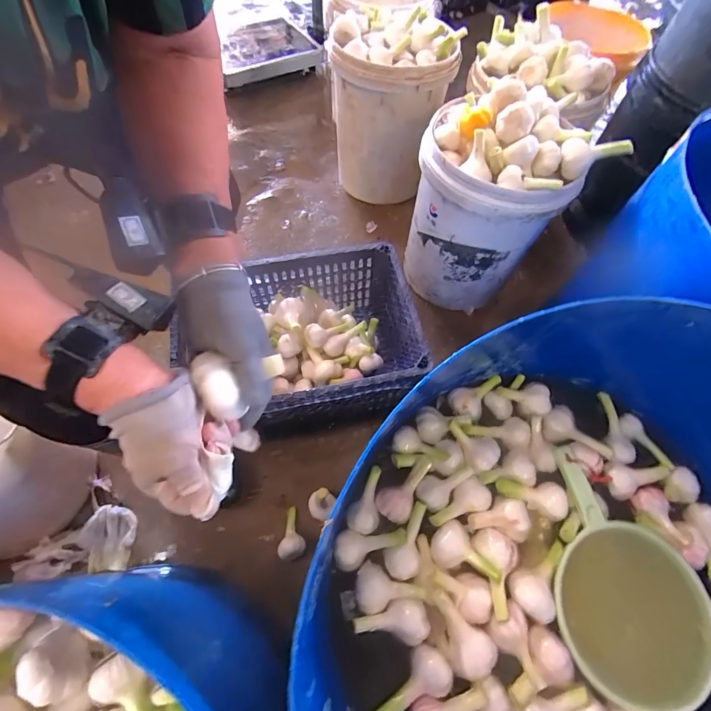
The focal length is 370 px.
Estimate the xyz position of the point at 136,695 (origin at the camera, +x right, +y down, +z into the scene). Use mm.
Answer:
(-205, 318, 349)

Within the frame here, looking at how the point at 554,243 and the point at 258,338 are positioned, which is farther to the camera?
the point at 554,243

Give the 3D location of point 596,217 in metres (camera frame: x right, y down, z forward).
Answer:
(0.646, -0.370, 0.999)

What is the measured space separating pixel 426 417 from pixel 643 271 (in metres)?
0.417

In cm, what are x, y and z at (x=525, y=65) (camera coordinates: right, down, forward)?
(38.9, -66.4, 85.5)

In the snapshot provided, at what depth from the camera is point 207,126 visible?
315mm

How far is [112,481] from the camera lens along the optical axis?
74.9cm

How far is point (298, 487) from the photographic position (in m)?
0.764

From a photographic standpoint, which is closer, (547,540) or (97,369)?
(97,369)

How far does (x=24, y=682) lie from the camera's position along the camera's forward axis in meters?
0.326

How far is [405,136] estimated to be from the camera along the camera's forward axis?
97.9cm

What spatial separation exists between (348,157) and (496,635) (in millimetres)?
1135

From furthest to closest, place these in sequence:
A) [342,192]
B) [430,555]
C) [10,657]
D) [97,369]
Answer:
[342,192], [430,555], [10,657], [97,369]

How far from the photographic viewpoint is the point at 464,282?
86.9 centimetres

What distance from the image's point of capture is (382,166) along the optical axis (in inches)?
41.52

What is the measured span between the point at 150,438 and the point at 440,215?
0.686 meters

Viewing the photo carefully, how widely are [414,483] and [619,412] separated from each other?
0.375 meters

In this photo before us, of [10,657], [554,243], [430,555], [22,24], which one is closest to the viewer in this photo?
[22,24]

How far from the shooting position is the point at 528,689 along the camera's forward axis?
1.452 feet

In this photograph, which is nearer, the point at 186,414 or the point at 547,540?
the point at 186,414

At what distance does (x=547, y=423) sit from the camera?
0.593 m

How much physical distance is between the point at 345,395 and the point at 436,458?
0.619ft

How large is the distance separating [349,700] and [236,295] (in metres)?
0.471
